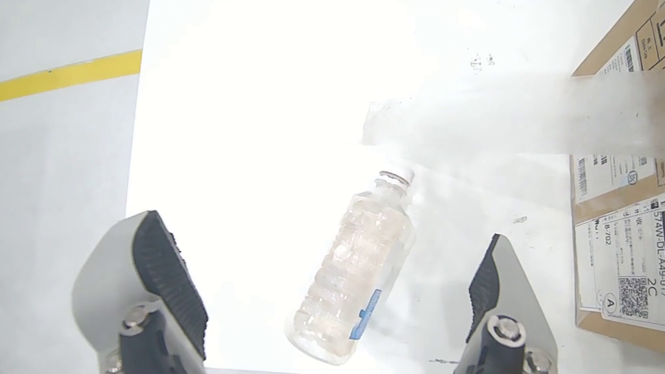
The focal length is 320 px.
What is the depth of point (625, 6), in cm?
30.4
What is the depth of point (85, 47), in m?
1.209
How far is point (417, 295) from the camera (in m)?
0.307
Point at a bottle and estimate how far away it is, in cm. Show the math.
Pixel: (357, 273)
Edge pixels: (315, 357), (408, 168)
Apparent size = sqrt((408 - 315)^2 + (357 - 168)^2) = 211 px
Actual size ≈ 18.0 cm
Distance = focal length * actual size / apparent size = 320 * 18.0 / 211 = 27.3 cm
